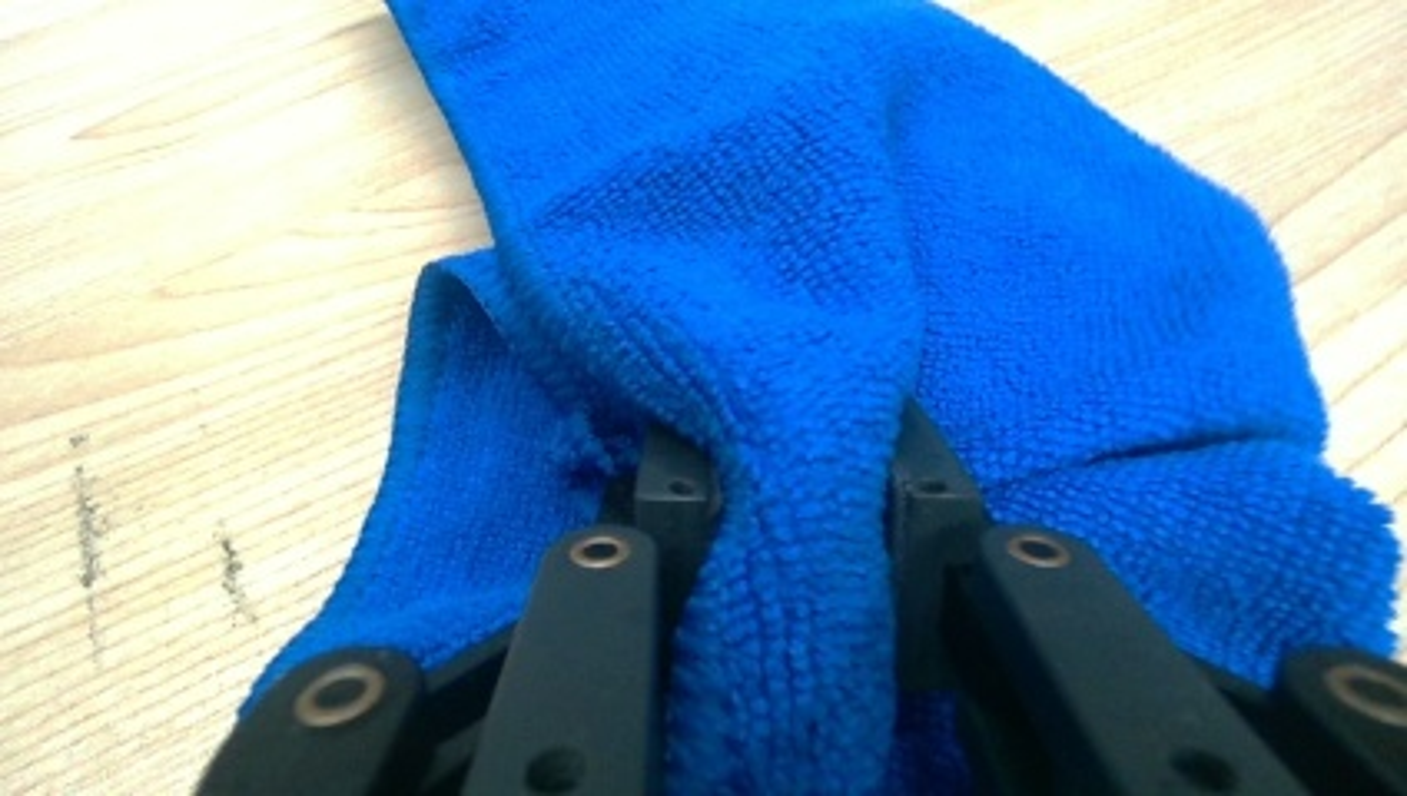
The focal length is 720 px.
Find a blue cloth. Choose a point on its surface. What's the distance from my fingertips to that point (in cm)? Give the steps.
Where the fingertips would meet: at (765, 445), depth: about 11.4 cm
Blue cloth: at (827, 220), depth: about 10.5 cm
Ahead = object depth - fingertip depth = 10.5 - 11.4 = -0.9 cm
Right of the fingertips: about 0.8 cm
Down from the fingertips: about -3.3 cm
Distance = sqrt(ahead^2 + right^2 + down^2) = sqrt((-0.9)^2 + 0.8^2 + (-3.3)^2) = 3.5 cm
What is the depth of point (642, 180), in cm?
11.3
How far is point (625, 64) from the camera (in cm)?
14.5
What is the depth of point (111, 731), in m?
0.104
